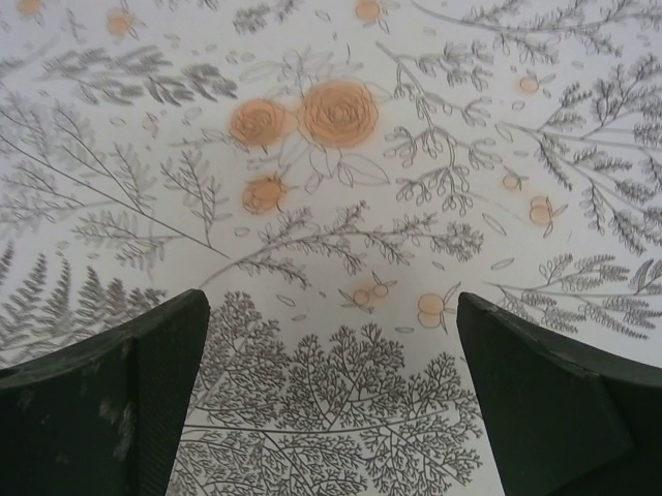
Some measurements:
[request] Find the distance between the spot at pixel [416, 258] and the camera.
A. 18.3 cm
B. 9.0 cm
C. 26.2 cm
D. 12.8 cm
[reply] A. 18.3 cm
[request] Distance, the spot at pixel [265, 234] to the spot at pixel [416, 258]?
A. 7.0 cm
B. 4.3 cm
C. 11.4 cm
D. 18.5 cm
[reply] A. 7.0 cm
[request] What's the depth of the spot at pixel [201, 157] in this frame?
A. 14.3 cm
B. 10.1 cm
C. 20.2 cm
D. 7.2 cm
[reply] C. 20.2 cm
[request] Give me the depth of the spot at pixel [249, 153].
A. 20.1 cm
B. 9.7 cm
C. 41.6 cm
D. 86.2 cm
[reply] A. 20.1 cm
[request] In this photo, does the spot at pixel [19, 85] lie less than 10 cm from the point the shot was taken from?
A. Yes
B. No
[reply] B. No
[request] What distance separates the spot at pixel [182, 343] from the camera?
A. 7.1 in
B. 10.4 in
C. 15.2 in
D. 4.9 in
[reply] D. 4.9 in
